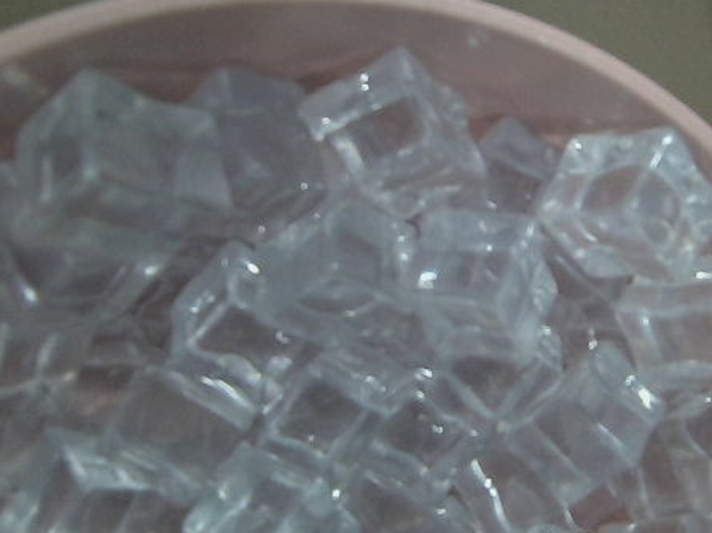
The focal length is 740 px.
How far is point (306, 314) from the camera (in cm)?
14.0
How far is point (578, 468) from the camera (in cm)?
15.5
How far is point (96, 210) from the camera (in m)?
0.108
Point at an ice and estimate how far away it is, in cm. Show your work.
Position in the image: (628, 206)
Edge pixels: (631, 134), (631, 272)
Span in pixels = 272 - 134 = 138 px
Physical span ~ 2.6 cm
Depth = focal length * physical span / span in pixels = 740 * 2.6 / 138 = 13.9 cm
